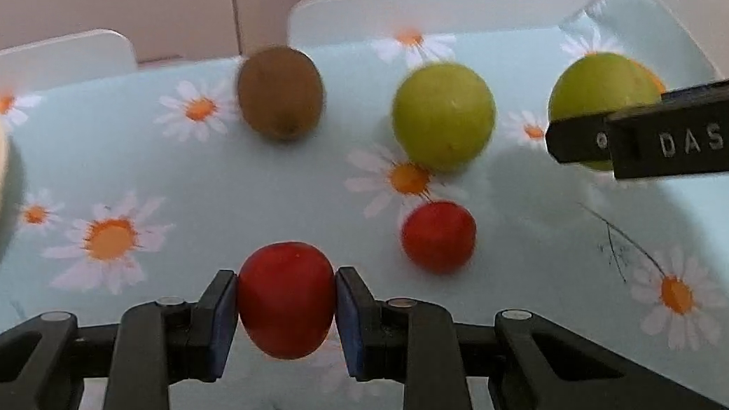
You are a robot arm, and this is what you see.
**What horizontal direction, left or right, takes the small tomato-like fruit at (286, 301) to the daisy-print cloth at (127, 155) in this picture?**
left

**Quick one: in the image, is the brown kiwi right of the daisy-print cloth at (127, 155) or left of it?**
right

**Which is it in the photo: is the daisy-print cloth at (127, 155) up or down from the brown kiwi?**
down

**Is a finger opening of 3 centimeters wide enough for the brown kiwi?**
No

